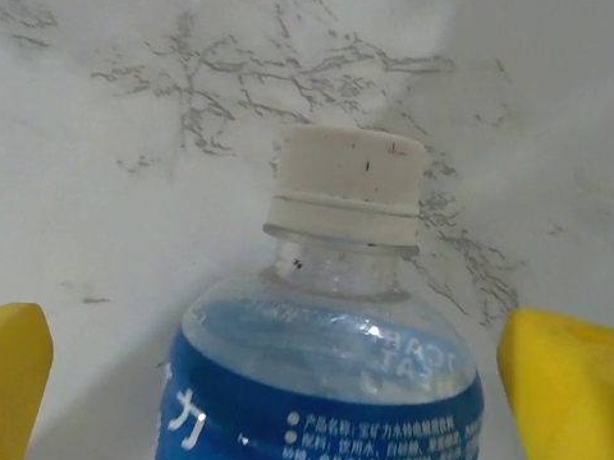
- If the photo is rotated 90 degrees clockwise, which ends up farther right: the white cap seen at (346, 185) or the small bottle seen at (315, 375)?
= the white cap
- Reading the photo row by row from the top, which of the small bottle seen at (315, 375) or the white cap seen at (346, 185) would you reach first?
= the white cap
